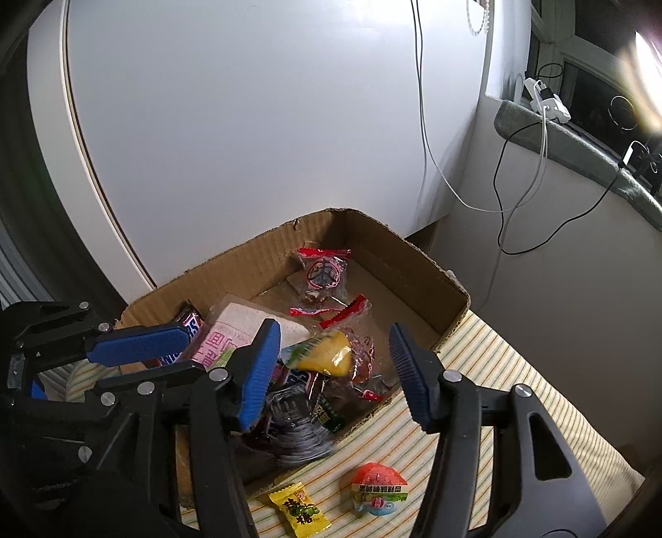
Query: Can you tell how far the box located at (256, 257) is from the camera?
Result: Looking through the camera, the box located at (256, 257) is about 23.6cm away.
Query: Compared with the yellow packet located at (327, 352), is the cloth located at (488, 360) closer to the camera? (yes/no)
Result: no
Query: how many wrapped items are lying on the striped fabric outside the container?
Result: there are two wrapped items on the striped fabric.
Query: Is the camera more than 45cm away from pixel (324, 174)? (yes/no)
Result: no
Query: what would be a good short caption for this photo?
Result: robot gripper over a box of snacks
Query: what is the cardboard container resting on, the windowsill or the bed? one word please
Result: bed
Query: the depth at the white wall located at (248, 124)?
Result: In camera coordinates, the white wall located at (248, 124) has a depth of 21.0cm.
